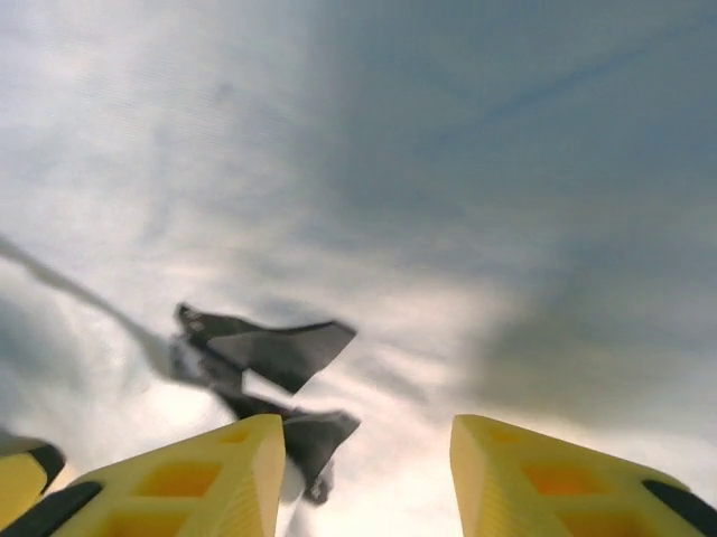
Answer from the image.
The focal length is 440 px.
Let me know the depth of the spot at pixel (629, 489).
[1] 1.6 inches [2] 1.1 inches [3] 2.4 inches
3

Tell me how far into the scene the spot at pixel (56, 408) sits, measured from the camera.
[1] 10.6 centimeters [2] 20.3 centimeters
2

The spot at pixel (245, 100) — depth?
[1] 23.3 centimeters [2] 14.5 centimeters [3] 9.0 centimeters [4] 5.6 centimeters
3

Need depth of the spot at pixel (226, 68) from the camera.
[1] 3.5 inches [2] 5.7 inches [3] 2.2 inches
1

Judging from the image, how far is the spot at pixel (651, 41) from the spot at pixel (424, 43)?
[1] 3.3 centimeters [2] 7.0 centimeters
1

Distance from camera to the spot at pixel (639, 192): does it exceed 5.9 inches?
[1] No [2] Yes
1

